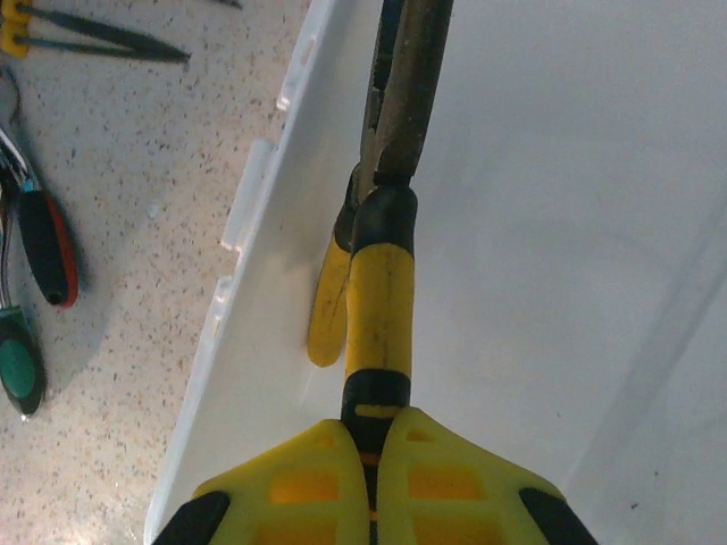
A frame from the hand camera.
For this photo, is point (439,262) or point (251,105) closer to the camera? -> point (439,262)
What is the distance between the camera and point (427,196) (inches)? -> 6.8
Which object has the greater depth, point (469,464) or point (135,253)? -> point (135,253)
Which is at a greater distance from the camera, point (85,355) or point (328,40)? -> point (85,355)
